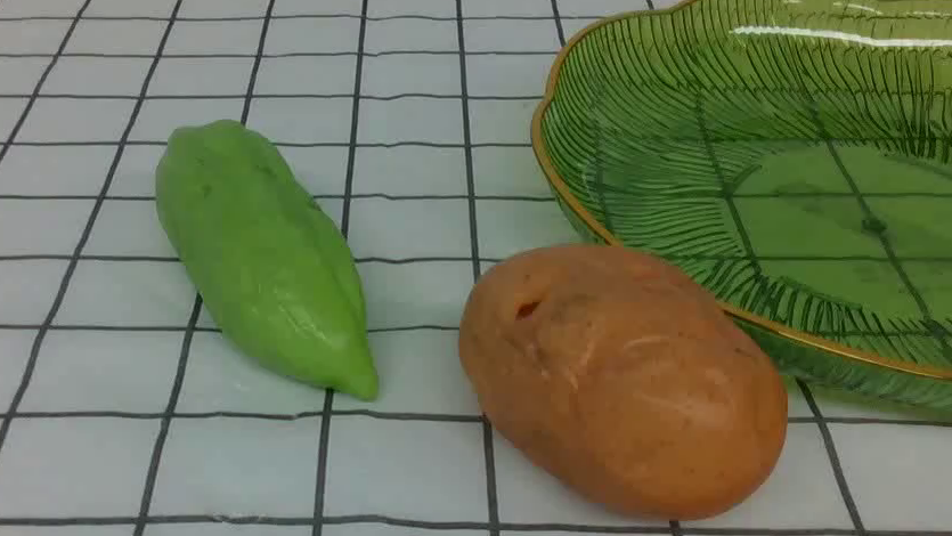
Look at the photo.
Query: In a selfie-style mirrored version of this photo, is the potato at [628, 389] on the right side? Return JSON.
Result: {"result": "no"}
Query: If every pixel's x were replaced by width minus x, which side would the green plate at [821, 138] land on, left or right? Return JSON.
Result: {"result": "left"}
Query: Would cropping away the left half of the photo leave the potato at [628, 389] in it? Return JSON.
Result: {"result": "yes"}
